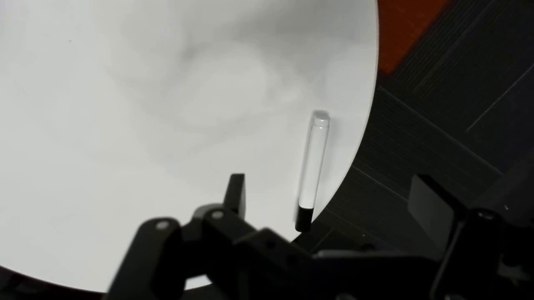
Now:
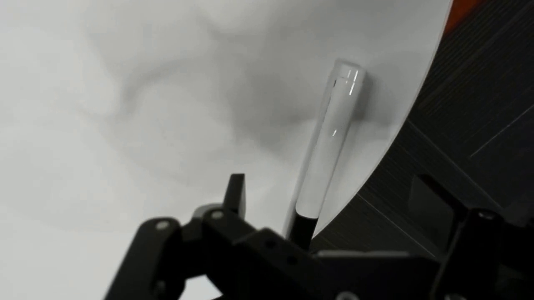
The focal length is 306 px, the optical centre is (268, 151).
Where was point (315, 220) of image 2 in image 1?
[312, 209]
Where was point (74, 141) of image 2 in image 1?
[158, 175]
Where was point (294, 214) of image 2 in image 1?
[298, 205]
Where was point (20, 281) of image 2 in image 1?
hidden
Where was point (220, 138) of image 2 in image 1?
[246, 164]
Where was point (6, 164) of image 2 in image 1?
[118, 193]
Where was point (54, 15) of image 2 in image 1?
[144, 107]
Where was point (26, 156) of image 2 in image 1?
[129, 186]
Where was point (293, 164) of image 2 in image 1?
[294, 174]
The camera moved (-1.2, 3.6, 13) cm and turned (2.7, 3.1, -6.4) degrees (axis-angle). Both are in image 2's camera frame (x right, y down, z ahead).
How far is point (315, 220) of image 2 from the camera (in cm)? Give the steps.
Match in image 1: (312, 209)
Lens distortion: small
With the camera's turn undone = (312, 209) rotated by (-2.7, -3.1, 6.4) degrees = (288, 227)
Shift in x = 288 - 315 = -27 px
Pixels from centre = 288 - 268 = 20 px
Depth = (focal length · move right - pixels from centre · move ahead) / shift = (306 · (-1.2) - 20 · 13) / (-27) = (-367.2 - 260) / (-27) = -627.2 / (-27) = 23.2 cm
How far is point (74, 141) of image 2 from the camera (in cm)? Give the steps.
Match in image 1: (158, 175)
Lens distortion: small
With the camera's turn undone = (158, 175) rotated by (-2.7, -3.1, 6.4) degrees = (136, 177)
Shift in x = 136 - 74 = 62 px
Pixels from centre = 136 - 268 = -132 px
Depth = (focal length · move right - pixels from centre · move ahead) / shift = (306 · (-1.2) - (-132) · 13) / 62 = (-367.2 - (-1716)) / 62 = 1348.8 / 62 = 21.8 cm
